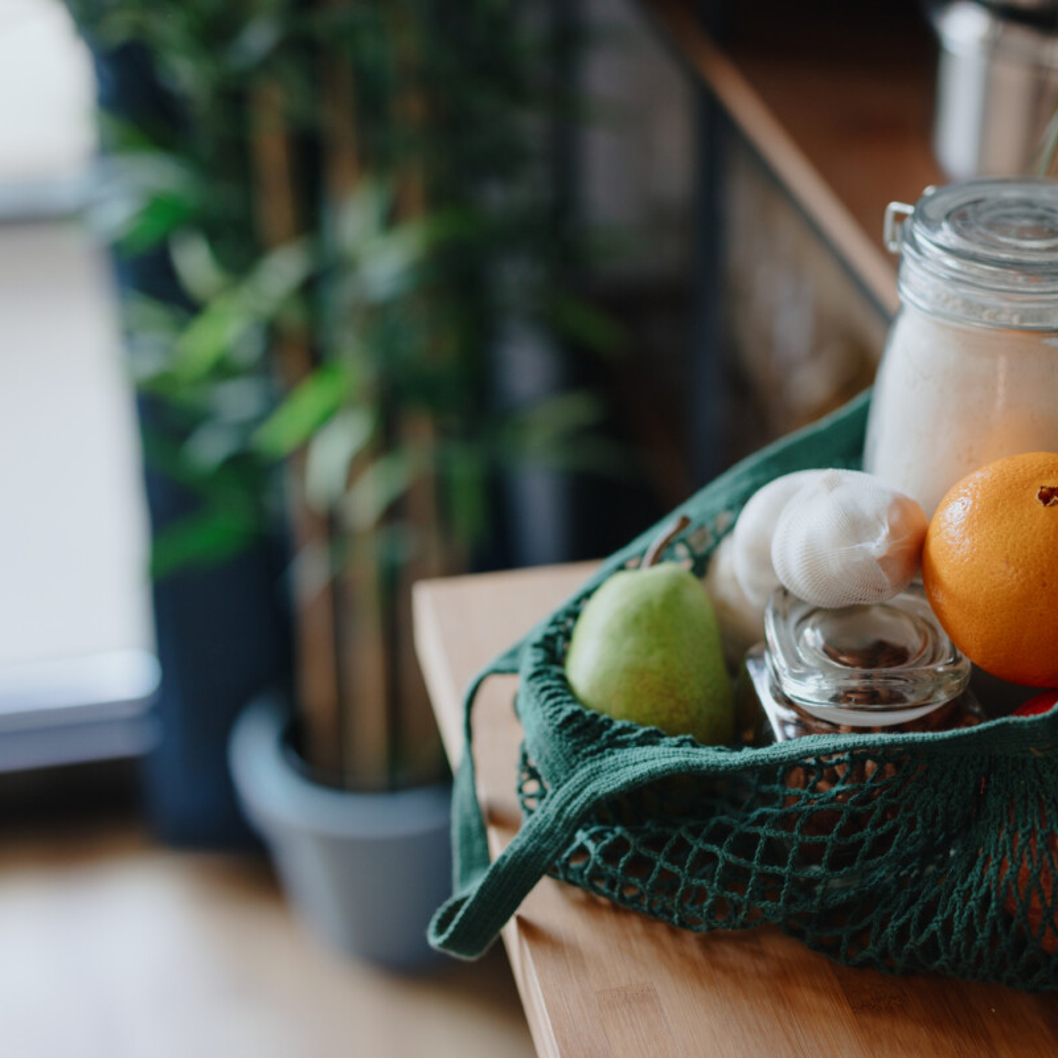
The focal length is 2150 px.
[request] I'd like to know the distance between the glass jar lid at (x=1022, y=253) and the green pear at (x=652, y=653). In centimeters, please. Number only.
[reply] 19.9
[request] How far back from the lens is the small glass jar at (x=1009, y=331)? In centimeters, please. Number only.
[reply] 78.0
[request] Estimate the distance from the camera to the green pear at (x=652, y=653). In centimeters, please. Number only.
[reply] 79.2
[request] Give me the depth of the orange fruit at (x=1041, y=566). In centimeters, please. Number only.
[reply] 72.7
